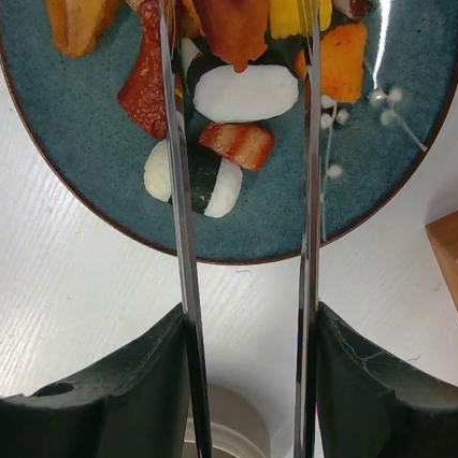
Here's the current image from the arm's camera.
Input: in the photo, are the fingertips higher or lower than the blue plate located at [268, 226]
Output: lower
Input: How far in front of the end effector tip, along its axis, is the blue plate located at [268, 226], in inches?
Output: about 3.2 inches
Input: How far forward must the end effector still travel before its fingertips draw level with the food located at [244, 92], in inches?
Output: about 3.7 inches
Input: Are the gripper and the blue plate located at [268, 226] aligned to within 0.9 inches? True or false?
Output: false
